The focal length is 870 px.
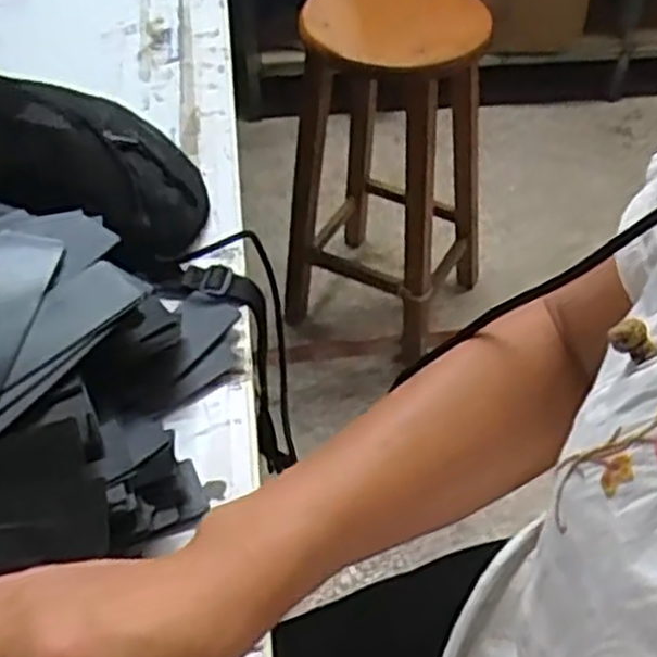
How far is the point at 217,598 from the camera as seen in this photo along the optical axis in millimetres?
332

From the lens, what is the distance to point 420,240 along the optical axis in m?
1.462

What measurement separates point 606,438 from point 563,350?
0.136m

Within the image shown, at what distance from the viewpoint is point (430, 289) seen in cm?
151.4

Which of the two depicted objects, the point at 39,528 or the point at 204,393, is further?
the point at 204,393

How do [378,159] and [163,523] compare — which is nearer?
[163,523]

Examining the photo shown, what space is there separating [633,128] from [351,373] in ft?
3.473

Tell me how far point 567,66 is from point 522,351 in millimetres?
1861

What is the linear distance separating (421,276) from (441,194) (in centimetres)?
24.6

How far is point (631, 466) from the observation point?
27.3 centimetres

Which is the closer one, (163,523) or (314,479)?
(314,479)

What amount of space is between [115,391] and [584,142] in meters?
1.761

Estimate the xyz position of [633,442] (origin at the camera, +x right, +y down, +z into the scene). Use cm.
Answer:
(9.8, 3.7, 27.6)

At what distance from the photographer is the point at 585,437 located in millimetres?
297

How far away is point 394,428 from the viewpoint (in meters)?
0.403

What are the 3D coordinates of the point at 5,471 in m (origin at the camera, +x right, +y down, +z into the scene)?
(-0.182, 0.081, 0.514)

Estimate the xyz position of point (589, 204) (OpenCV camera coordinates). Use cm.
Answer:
(60.4, -28.6, 197.8)

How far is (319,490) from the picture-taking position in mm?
380

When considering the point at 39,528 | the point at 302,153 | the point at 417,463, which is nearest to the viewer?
the point at 417,463

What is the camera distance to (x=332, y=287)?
1.793 metres

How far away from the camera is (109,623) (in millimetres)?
309

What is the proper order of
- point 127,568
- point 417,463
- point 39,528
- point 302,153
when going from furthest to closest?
point 302,153 > point 39,528 > point 417,463 > point 127,568

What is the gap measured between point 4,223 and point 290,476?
35.7cm
